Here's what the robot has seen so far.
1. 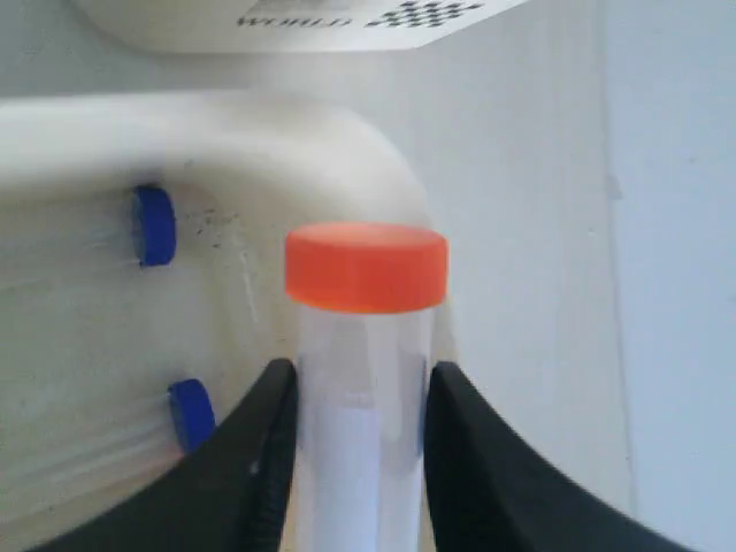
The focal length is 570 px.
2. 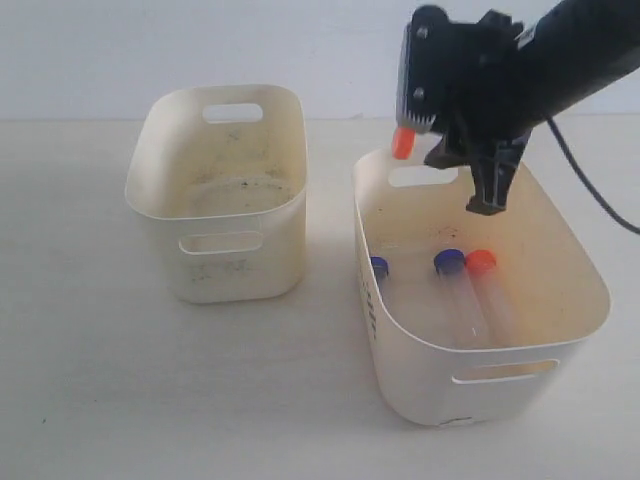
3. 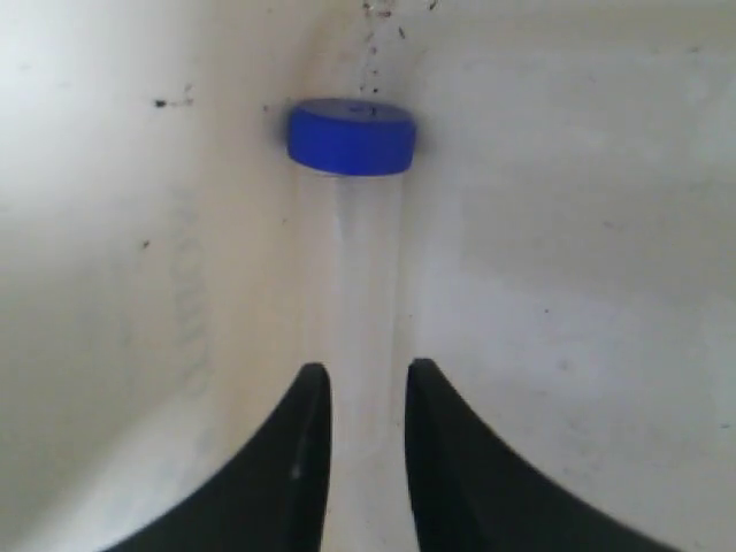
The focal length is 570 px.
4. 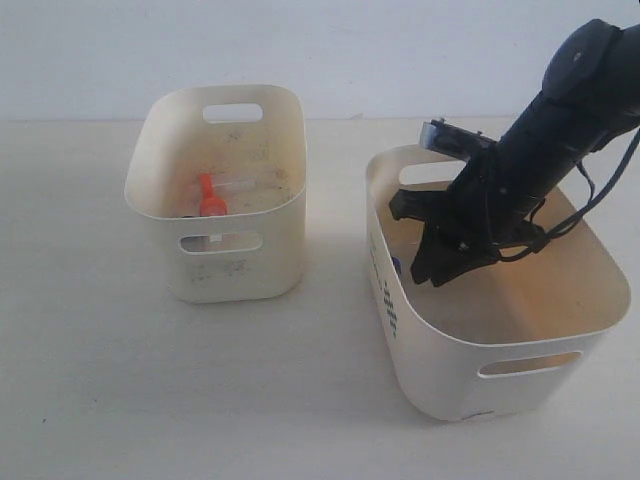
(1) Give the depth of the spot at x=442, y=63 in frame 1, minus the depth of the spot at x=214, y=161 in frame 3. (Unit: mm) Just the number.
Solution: 202
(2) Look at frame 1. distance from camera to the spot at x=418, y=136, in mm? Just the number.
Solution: 336
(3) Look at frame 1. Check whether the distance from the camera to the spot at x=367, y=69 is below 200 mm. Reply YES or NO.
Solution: NO.
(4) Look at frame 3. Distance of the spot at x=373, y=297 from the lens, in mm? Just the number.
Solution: 179
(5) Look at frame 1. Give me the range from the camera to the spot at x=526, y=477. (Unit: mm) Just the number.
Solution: 74
